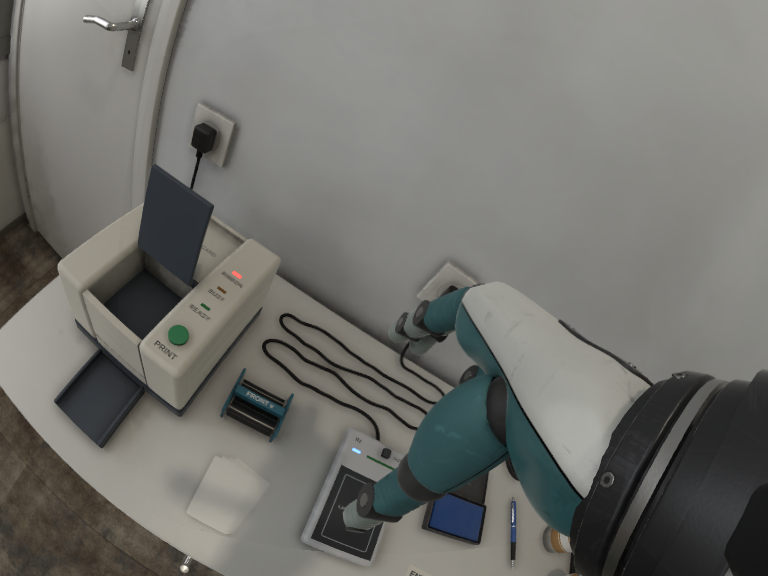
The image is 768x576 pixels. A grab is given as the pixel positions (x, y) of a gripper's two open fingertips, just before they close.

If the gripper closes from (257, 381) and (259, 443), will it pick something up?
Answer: Yes

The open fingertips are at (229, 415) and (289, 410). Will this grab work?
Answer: No

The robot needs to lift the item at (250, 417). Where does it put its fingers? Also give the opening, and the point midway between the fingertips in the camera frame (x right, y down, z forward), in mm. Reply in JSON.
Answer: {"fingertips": [[246, 434], [268, 388]], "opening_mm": 75, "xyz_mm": [-167, 162, 406]}

